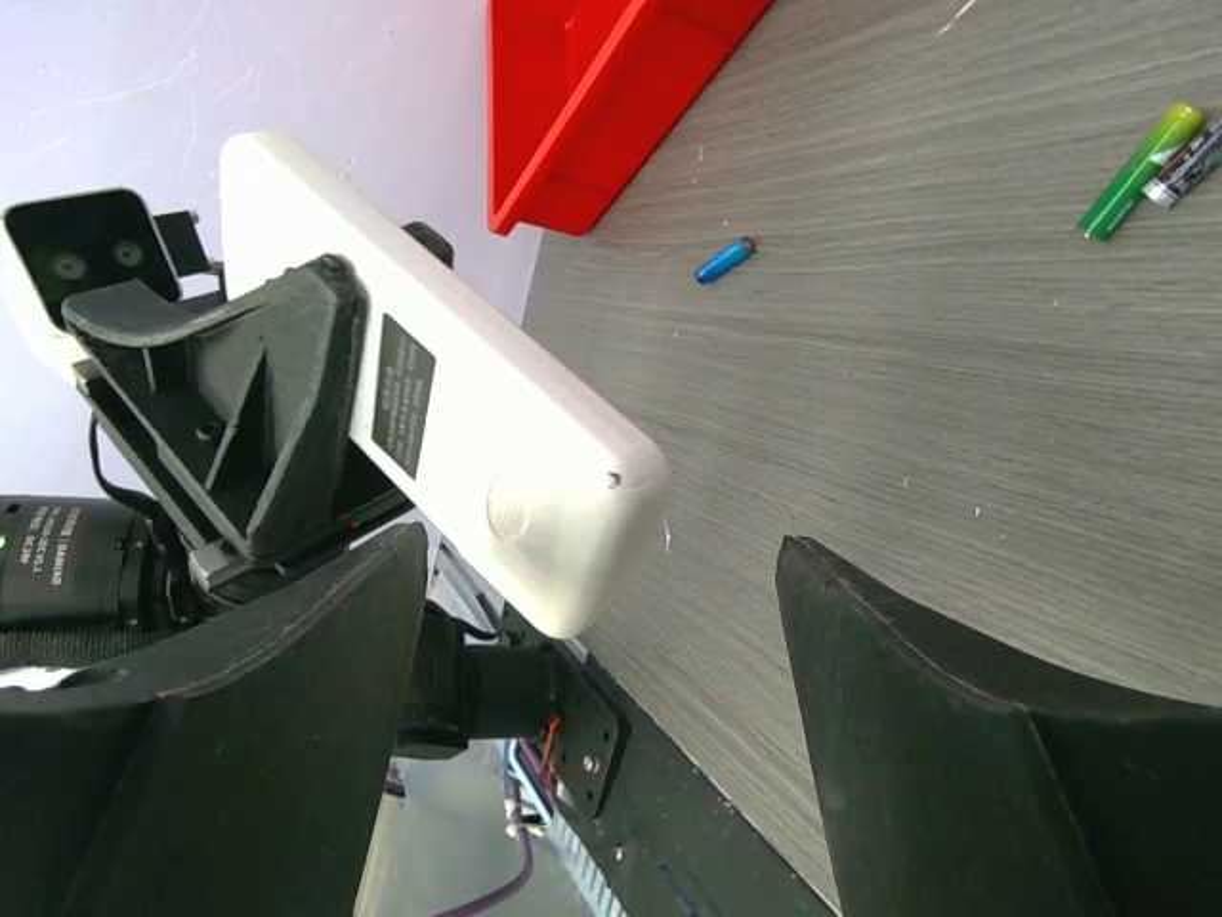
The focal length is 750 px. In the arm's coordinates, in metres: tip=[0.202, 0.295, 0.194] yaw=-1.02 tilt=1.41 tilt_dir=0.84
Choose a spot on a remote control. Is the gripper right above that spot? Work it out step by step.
Remote control: pixel (449, 430)
Where the gripper would land: (599, 548)
Error right in the image ≈ -0.009 m
Error up in the image ≈ 0.022 m
Image right, in the arm's axes = (cos(yaw), sin(yaw)) = (cos(-1.02), sin(-1.02)) = (0.523, -0.852)
Image up, in the arm's axes = (-sin(yaw), cos(yaw)) = (0.852, 0.523)
Move = error right × image right + error up × image up = -0.009 × (0.523, -0.852) + 0.022 × (0.852, 0.523) = (0.014, 0.019) m
Target = tip + move = (0.202, 0.295) + (0.014, 0.019) = (0.216, 0.314) m
Distance to move = √(0.014² + 0.019²) = 0.024 m
Lined up (within 0.02 m)? 0.024 ≥ 0.02, so no
